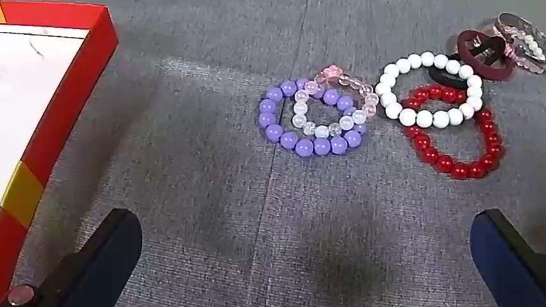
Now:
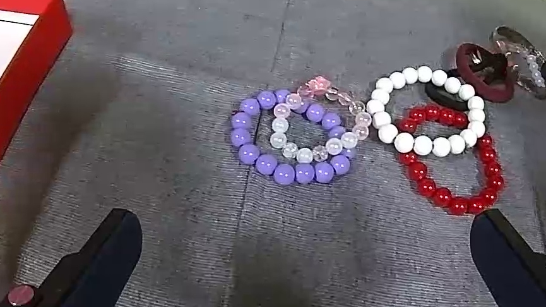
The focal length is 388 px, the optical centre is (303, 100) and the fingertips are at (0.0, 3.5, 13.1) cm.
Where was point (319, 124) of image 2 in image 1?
[335, 106]
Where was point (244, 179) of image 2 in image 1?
[271, 153]
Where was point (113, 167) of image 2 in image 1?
[160, 150]
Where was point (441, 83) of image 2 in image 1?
[443, 66]
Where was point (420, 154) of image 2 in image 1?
[423, 126]
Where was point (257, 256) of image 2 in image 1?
[281, 215]
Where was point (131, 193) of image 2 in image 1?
[176, 169]
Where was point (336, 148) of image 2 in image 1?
[348, 124]
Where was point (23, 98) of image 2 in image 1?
[79, 98]
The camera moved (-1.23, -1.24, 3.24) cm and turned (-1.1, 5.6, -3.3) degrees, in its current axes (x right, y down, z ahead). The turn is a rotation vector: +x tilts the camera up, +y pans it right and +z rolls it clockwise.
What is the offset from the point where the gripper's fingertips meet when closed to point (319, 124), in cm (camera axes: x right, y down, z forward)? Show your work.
Match in image 1: (335, 106)
Lens distortion: small
Corrected for the turn = (335, 106) rotated by (1.1, -5.6, 3.3) degrees = (297, 99)
Disparity in y = 99 - 124 = -25 px
Pixels from centre = 99 - 100 = -1 px
Depth = (focal length * move down - pixels from centre * move ahead) / disparity = (388 * (-1.24) - (-1) * 3.24) / (-25) = (-481.12 - (-3.24)) / (-25) = -477.88 / (-25) = 19.1 cm
Right of the camera = (x - centre x) * depth / focal length = (319 - 303) * 19.1 / 388 = 0.8 cm
Down from the camera = (y - centre y) * depth / focal length = (124 - 100) * 19.1 / 388 = 1.2 cm
Offset = (right, down, depth) - fingertips = (0.8, 1.2, 19.1) - (0.0, 3.5, 13.1) = (0.8, -2.3, 6.0) cm
Would closing now pinch that exact spot? no
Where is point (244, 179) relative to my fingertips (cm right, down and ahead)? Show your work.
Match in image 1: (271, 153)
Lens distortion: small
Corrected for the turn = (271, 153) rotated by (1.1, -5.6, 3.3) degrees = (230, 143)
Disparity in y = 143 - 179 = -36 px
Pixels from centre = 143 - 100 = 43 px
Depth = (focal length * move down - pixels from centre * move ahead) / disparity = (388 * (-1.24) - 43 * 3.24) / (-36) = (-481.12 - 139.32) / (-36) = -620.44 / (-36) = 17.2 cm
Right of the camera = (x - centre x) * depth / focal length = (244 - 303) * 17.2 / 388 = -2.6 cm
Down from the camera = (y - centre y) * depth / focal length = (179 - 100) * 17.2 / 388 = 3.5 cm
Offset = (right, down, depth) - fingertips = (-2.6, 3.5, 17.2) - (0.0, 3.5, 13.1) = (-2.6, 0.0, 4.1) cm
Would closing now pinch that exact spot? no
